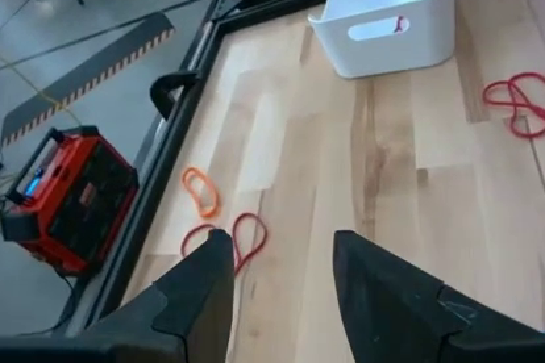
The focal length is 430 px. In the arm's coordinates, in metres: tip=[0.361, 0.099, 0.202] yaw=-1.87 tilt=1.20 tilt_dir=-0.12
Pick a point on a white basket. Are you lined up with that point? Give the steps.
White basket: at (383, 26)
Going straight down, the gripper lands: below the picture
Gap right in the picture ~ 0.073 m
Gap up in the picture ~ 0.327 m
Picture right, in the arm's axes = (cos(yaw), sin(yaw)) = (cos(-1.87), sin(-1.87)) = (-0.295, -0.956)
Picture up, in the arm's axes = (-sin(yaw), cos(yaw)) = (0.956, -0.295)
Move = gap right * picture right + gap up * picture up = 0.073 * (-0.295, -0.956) + 0.327 * (0.956, -0.295) = (0.291, -0.166) m
Goal = tip + move = (0.361, 0.099) + (0.291, -0.166) = (0.652, -0.067) m
Length of the move = sqrt(0.291**2 + (-0.166)**2) = 0.335 m
Lined up (within 0.02 m)? 0.335 >= 0.02, so no
